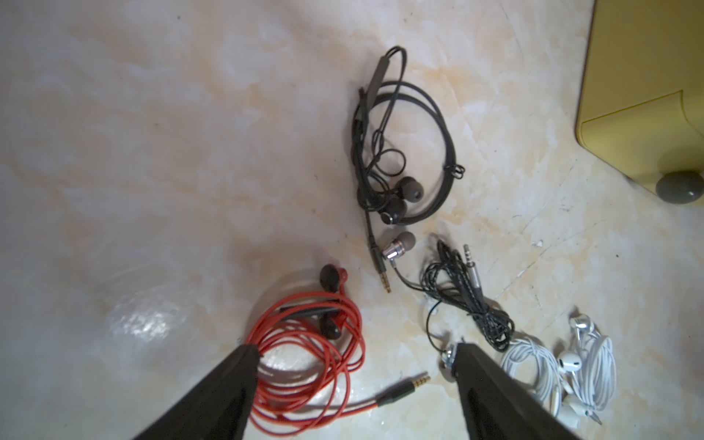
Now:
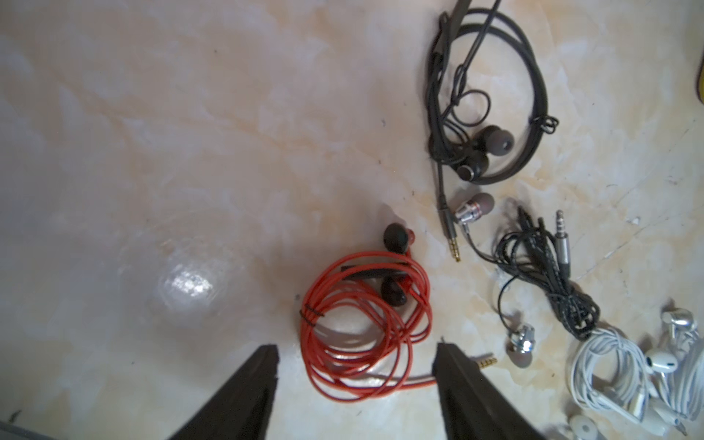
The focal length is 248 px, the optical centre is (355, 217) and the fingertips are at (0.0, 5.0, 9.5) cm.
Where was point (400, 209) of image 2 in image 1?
[335, 251]
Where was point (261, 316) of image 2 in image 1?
[203, 363]
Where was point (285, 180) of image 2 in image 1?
[224, 233]
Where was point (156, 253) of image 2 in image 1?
[96, 311]
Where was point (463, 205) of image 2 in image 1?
[389, 243]
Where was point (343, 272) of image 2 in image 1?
[281, 313]
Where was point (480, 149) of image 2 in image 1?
[399, 196]
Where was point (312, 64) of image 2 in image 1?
[249, 131]
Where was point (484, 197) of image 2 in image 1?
[406, 235]
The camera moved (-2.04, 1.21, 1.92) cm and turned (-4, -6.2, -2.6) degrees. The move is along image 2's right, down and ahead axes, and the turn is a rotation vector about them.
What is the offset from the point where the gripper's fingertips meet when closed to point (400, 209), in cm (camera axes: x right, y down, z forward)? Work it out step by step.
Match in image 1: (335, 251)
Lens distortion: small
Without the rotation = (335, 251) rotated by (4, 6.2, 2.6) degrees = (361, 233)
Parallax in x = 361 - 400 = -39 px
Pixels from centre = 361 - 355 = 6 px
Depth = (focal length * move right - pixels from centre * move ahead) / parallax = (248 * (-2.04) - 6 * 1.92) / (-39) = (-505.92 - 11.52) / (-39) = -517.44 / (-39) = 13.3 cm
Right of the camera = (x - centre x) * depth / focal length = (400 - 355) * 13.3 / 248 = 2.4 cm
Down from the camera = (y - centre y) * depth / focal length = (209 - 217) * 13.3 / 248 = -0.4 cm
Offset = (right, down, depth) - fingertips = (2.4, -0.4, 13.3) - (0.0, 5.0, 9.5) = (2.4, -5.4, 3.8) cm
Between the fingers? no
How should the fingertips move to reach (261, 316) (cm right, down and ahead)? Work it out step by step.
Match in image 1: (203, 363)
Lens distortion: small
Without the rotation = (203, 363) rotated by (4, 6.2, 2.6) degrees = (237, 327)
Parallax in x = 237 - 261 = -24 px
Pixels from centre = 237 - 355 = -118 px
Depth = (focal length * move right - pixels from centre * move ahead) / parallax = (248 * (-2.04) - (-118) * 1.92) / (-24) = (-505.92 - (-226.56)) / (-24) = -279.36 / (-24) = 11.6 cm
Right of the camera ~ -4.4 cm
Down from the camera ~ 4.4 cm
Offset = (right, down, depth) - fingertips = (-4.4, 4.4, 11.6) - (0.0, 5.0, 9.5) = (-4.4, -0.6, 2.1) cm
Between the fingers? no
